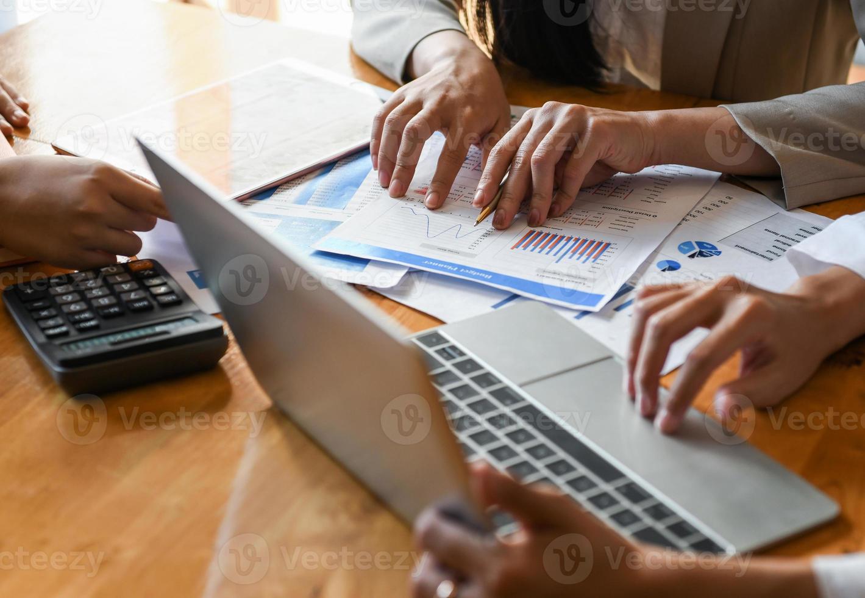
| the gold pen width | 0.7 cm |
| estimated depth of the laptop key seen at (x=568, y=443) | 69.4 cm |
